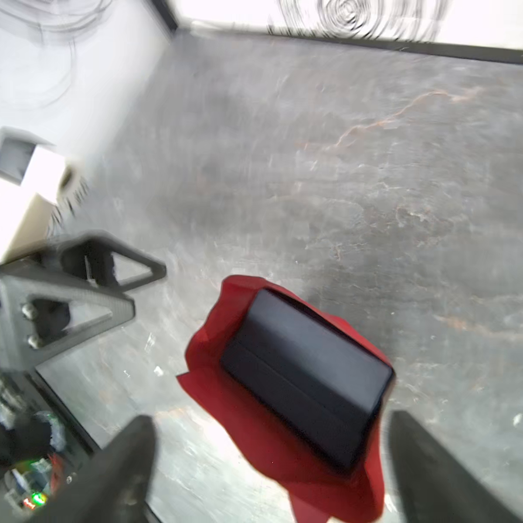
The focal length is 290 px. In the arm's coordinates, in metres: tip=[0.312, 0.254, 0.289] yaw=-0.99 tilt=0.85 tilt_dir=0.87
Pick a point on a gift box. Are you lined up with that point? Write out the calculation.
Gift box: pixel (305, 380)
Spot straight below the gripper: (330, 395)
Error right in the image ≈ -0.019 m
Error up in the image ≈ 0.010 m
Image right, in the arm's axes = (cos(yaw), sin(yaw)) = (cos(-0.99), sin(-0.99)) = (0.549, -0.836)
Image up, in the arm's axes = (-sin(yaw), cos(yaw)) = (0.836, 0.549)
Move = error right * image right + error up * image up = -0.019 * (0.549, -0.836) + 0.010 * (0.836, 0.549) = (-0.002, 0.021) m
Target = tip + move = (0.312, 0.254) + (-0.002, 0.021) = (0.310, 0.275) m
Distance to move = sqrt((-0.002)^2 + 0.021^2) = 0.021 m
Lined up (within 0.02 m)? 0.021 >= 0.02, so no
